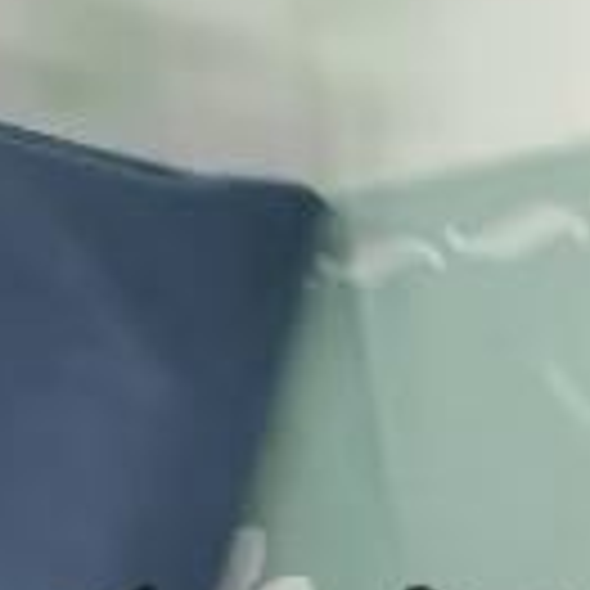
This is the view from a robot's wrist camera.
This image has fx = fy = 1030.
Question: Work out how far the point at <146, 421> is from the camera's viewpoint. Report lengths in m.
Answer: The depth is 0.304 m.

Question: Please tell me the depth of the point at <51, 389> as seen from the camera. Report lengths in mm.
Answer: It's 314 mm away.

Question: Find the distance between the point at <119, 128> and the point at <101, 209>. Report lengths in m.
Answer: I get 0.027 m.

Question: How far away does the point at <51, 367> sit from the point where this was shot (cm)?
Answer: I'd say 31.2 cm.

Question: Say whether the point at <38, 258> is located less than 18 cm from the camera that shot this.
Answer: Nope

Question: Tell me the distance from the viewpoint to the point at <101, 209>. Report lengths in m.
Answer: Depth: 0.298 m.

